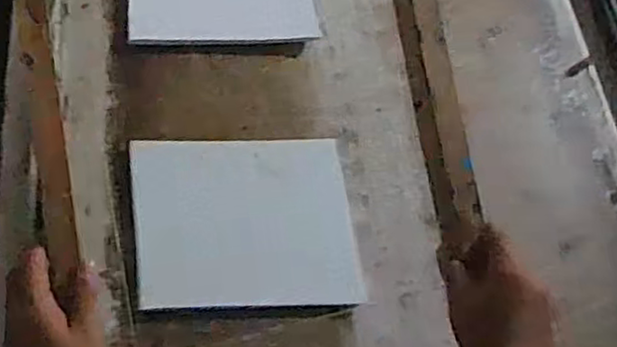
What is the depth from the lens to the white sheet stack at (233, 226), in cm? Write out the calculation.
Edges: (132, 225), (353, 225)
Physical size parallel to the image plane ~ 28.2 cm
Size in pixels = 353 - 132 = 221 px
Focal length ~ 680 px
Depth = focal length * physical size / size in pixels = 680 * 28.2 / 221 = 86.8 cm
